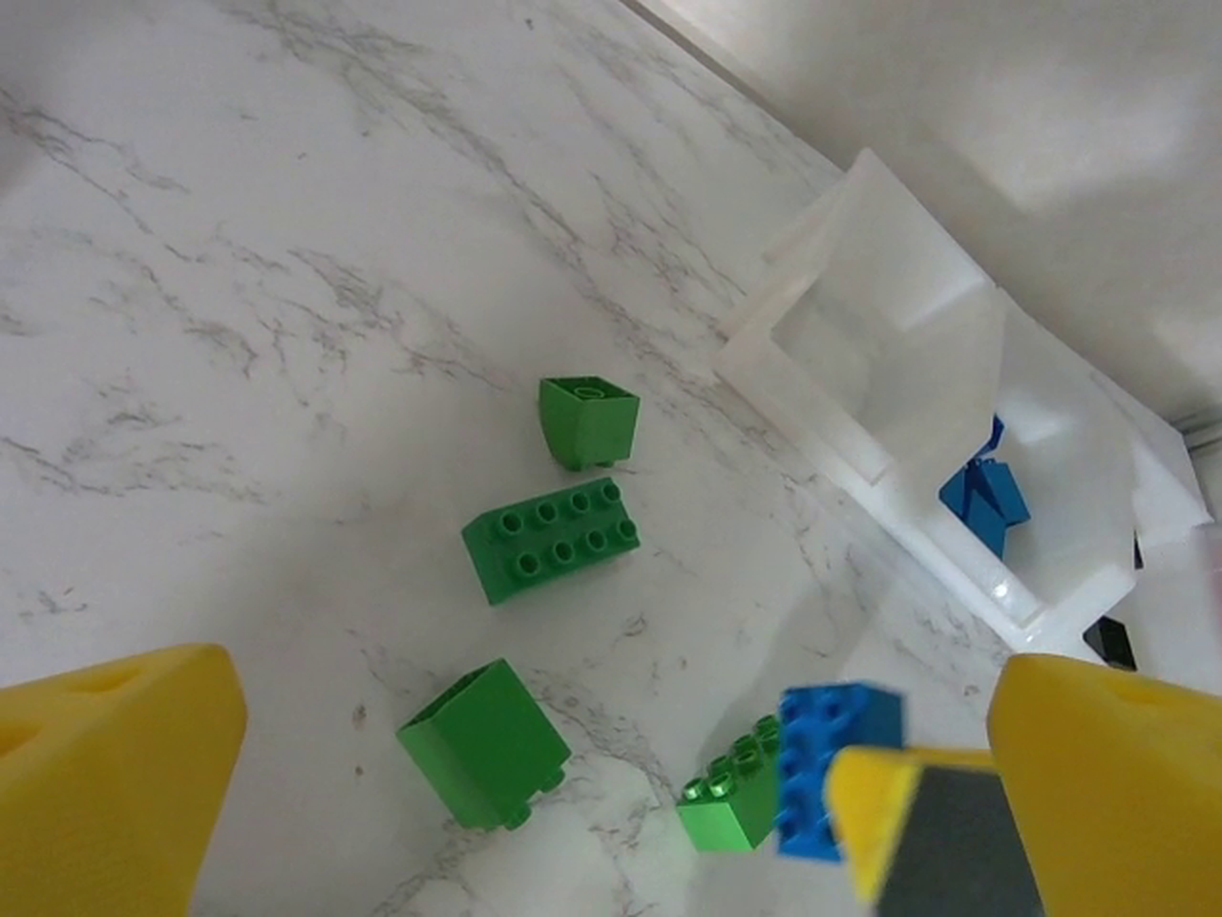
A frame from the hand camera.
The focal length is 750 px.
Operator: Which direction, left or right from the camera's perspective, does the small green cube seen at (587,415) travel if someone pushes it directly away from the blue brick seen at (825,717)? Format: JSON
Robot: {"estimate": "left"}
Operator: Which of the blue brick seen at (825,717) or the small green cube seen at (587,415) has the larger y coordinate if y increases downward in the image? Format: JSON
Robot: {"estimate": "the blue brick"}
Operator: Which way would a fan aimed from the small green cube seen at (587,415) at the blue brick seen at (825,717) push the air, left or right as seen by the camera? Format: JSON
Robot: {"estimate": "right"}
